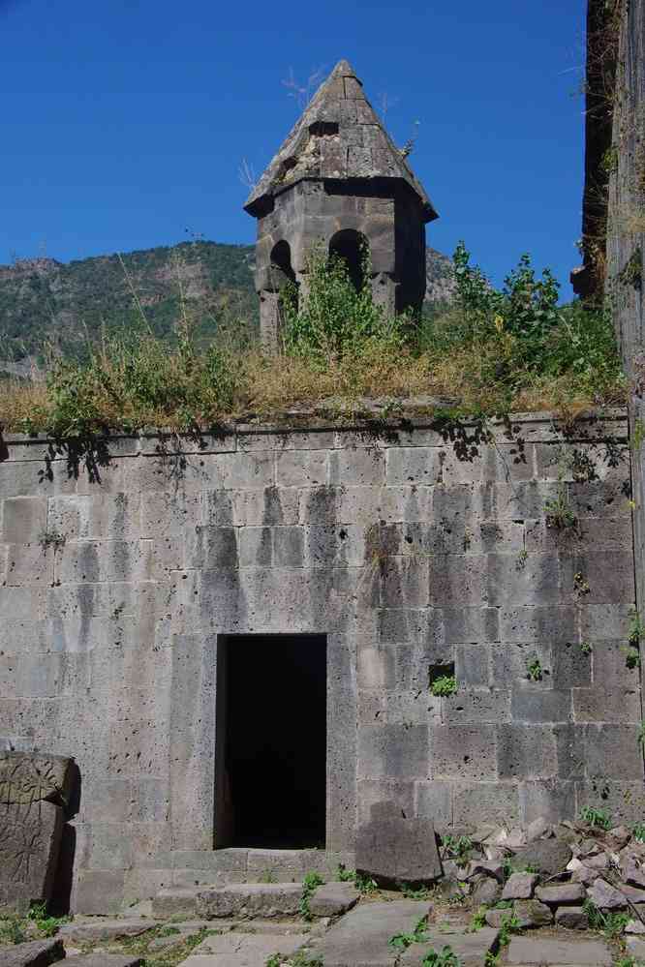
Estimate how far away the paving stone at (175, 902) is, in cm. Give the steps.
Opposite edges: (151, 904), (198, 904)
True size ≈ 33.0 cm
Apparent size = 198 - 151 = 47 px
Focal length ≈ 1120 px
Depth = focal length * true size / apparent size = 1120 * 33.0 / 47 = 786.4 cm
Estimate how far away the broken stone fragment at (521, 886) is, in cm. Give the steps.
Opposite edges: (503, 886), (535, 885)
True size ≈ 20.5 cm
Apparent size = sqrt((535 - 503)^2 + (886 - 885)^2) = 32 px
Depth = focal length * true size / apparent size = 1120 * 20.5 / 32 = 717.5 cm
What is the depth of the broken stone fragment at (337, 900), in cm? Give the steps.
Opposite edges: (308, 900), (358, 900)
True size ≈ 33.6 cm
Apparent size = 358 - 308 = 50 px
Depth = focal length * true size / apparent size = 1120 * 33.6 / 50 = 752.6 cm
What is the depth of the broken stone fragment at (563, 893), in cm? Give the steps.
Opposite edges: (535, 897), (586, 892)
True size ≈ 31.6 cm
Apparent size = sqrt((586 - 535)^2 + (897 - 892)^2) = 51 px
Depth = focal length * true size / apparent size = 1120 * 31.6 / 51 = 694.0 cm
